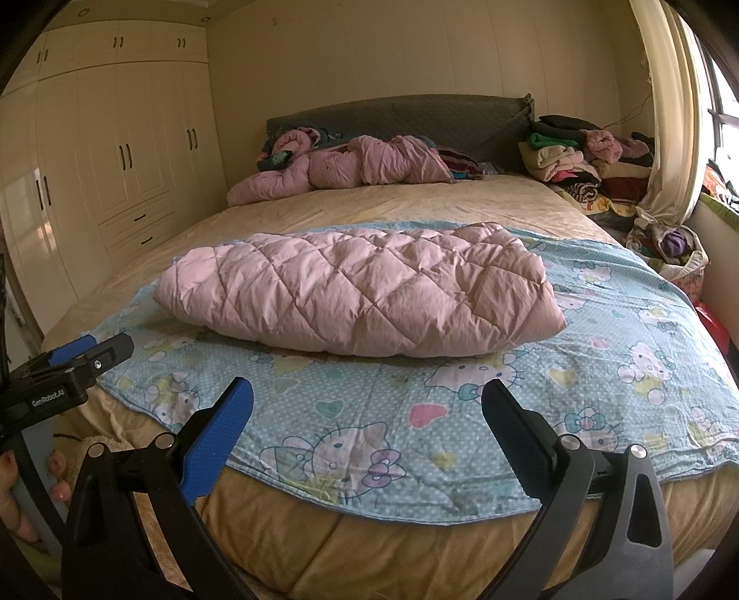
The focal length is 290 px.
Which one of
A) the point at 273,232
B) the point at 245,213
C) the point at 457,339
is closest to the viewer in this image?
the point at 457,339

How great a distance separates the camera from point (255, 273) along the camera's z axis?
14.29 inches

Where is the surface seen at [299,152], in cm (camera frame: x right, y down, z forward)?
(-44.0, -96.3, 158.7)

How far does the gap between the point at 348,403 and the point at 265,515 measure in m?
0.146

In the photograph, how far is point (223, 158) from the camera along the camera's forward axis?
245.1 centimetres

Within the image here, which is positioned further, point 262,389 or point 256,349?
point 256,349

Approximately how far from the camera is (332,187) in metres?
1.511

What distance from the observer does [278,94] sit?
6.522ft

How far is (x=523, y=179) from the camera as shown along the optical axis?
1.401 meters

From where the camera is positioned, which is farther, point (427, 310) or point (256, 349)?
point (256, 349)

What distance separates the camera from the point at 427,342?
0.961 feet

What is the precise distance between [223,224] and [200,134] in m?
1.850

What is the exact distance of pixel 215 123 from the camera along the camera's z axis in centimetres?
222.8

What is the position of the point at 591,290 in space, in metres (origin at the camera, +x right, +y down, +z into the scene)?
(0.405, -0.025, 0.397)

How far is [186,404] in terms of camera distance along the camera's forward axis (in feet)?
0.951

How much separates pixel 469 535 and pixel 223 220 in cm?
152.2

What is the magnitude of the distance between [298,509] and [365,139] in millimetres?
1605

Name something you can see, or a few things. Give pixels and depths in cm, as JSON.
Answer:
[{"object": "pink quilted garment", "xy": [365, 291], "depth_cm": 32.3}, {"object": "blue cartoon-print sheet", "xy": [599, 369], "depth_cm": 24.9}, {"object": "crumpled pink duvet", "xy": [341, 167], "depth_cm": 144.5}]
